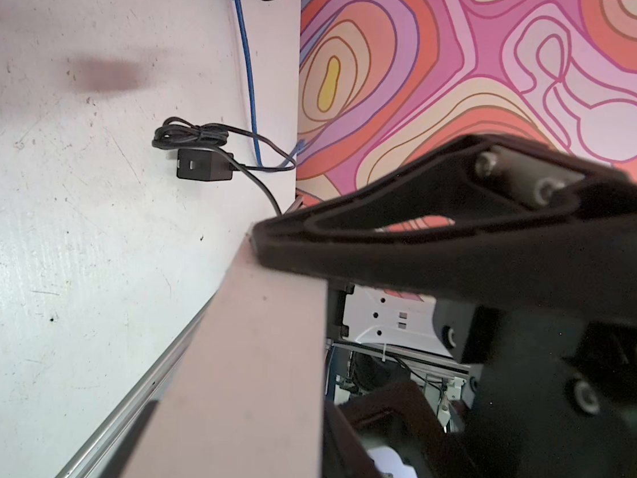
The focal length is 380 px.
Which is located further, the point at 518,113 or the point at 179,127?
the point at 518,113

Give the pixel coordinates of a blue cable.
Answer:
[246, 66]

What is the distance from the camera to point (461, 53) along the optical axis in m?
0.673

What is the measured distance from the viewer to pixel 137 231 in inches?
11.19

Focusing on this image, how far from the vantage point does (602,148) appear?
68.8 cm

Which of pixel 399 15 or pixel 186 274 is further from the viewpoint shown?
pixel 399 15

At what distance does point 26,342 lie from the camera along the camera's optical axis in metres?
0.197

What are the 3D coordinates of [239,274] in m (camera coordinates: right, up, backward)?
(-0.019, -0.008, -0.088)

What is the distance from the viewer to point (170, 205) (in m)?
0.325

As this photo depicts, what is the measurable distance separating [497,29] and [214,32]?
0.493 m

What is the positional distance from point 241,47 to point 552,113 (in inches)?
20.33

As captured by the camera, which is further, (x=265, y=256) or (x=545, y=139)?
(x=545, y=139)

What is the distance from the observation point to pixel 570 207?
0.085 meters

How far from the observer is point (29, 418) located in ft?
0.681

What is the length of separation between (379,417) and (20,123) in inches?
8.33

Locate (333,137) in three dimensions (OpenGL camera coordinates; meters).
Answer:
(0.023, 0.187, -0.763)

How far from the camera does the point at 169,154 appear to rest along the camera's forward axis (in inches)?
12.26

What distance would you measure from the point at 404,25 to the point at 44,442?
717 mm

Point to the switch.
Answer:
[223, 375]
